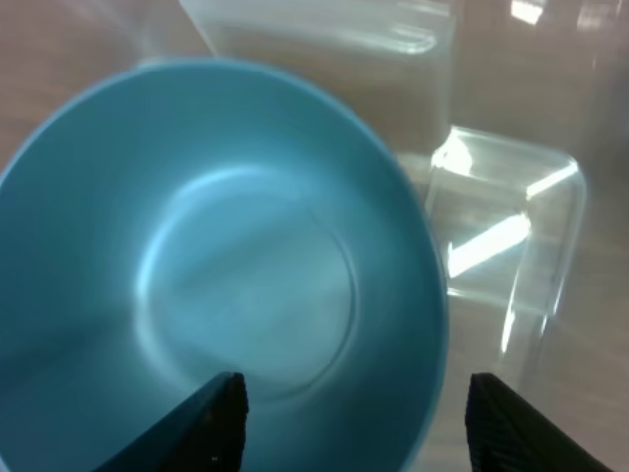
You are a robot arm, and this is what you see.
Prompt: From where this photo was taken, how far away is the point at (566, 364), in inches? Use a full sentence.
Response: From the lens, the point at (566, 364) is about 8.1 in away.

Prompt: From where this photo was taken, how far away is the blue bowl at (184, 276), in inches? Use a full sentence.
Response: From the lens, the blue bowl at (184, 276) is about 8.1 in away.

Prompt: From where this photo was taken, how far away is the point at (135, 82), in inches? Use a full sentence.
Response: From the lens, the point at (135, 82) is about 6.5 in away.

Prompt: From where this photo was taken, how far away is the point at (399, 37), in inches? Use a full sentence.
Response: From the lens, the point at (399, 37) is about 9.1 in away.

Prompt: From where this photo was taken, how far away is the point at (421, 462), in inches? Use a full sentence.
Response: From the lens, the point at (421, 462) is about 8.5 in away.

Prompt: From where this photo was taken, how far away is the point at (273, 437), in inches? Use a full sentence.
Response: From the lens, the point at (273, 437) is about 7.4 in away.

